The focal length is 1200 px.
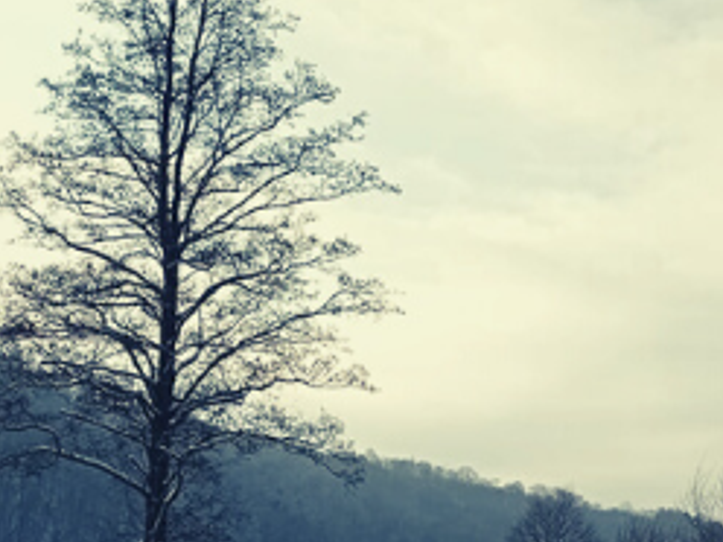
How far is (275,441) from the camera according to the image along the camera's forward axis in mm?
11615

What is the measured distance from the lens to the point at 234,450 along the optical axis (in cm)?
1194

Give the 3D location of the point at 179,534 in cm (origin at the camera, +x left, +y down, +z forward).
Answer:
(172, 251, 1138)

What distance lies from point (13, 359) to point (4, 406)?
1.47ft

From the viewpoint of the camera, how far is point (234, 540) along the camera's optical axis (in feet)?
39.5

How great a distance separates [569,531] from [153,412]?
6104 cm

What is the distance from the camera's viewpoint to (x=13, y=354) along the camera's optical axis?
11.3 metres

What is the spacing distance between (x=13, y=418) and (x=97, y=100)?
313cm

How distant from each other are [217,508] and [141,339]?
2.57 metres

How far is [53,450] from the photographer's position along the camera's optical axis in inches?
424

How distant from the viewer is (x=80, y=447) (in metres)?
11.4

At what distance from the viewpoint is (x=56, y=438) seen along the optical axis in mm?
11178

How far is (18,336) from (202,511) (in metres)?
2.43

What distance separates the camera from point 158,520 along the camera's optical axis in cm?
1126

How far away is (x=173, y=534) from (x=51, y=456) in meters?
1.42

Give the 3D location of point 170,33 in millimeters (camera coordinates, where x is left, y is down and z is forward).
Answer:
(1850, -2307, 12324)

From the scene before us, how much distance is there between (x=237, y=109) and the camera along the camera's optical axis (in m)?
12.2

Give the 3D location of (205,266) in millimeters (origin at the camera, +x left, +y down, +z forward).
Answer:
(1493, -22, 11890)
